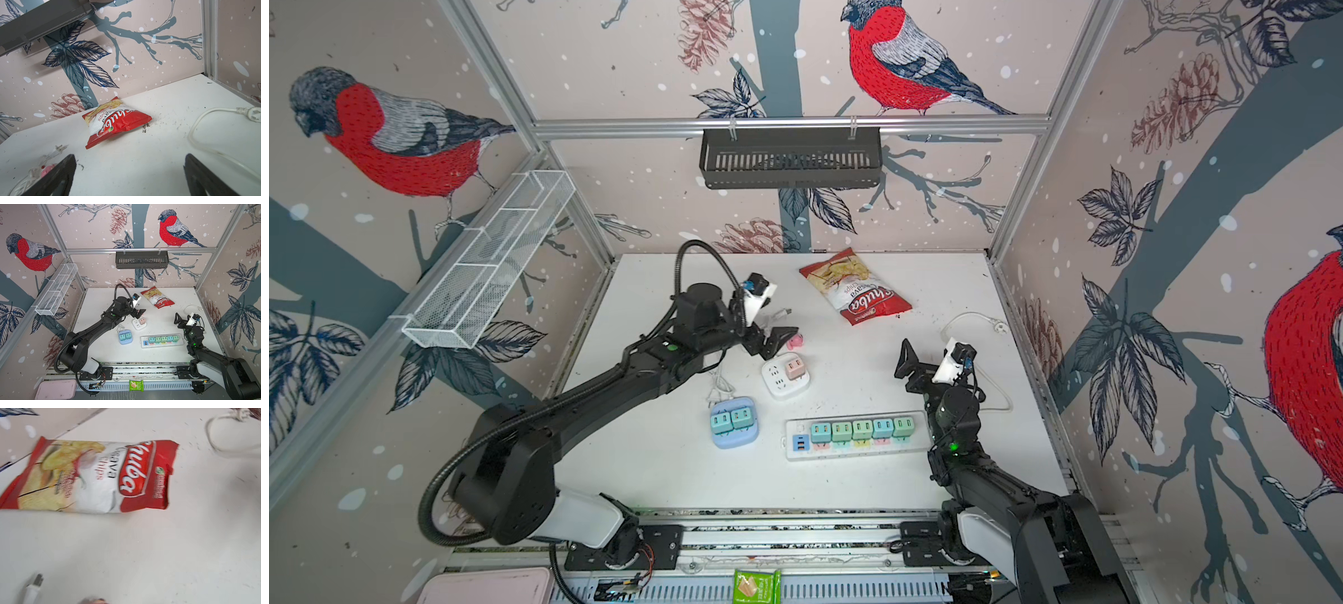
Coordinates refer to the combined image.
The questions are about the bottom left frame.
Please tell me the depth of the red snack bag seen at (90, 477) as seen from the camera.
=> I'd say 36.8 centimetres.
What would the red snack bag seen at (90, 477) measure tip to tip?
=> Approximately 25.9 centimetres.
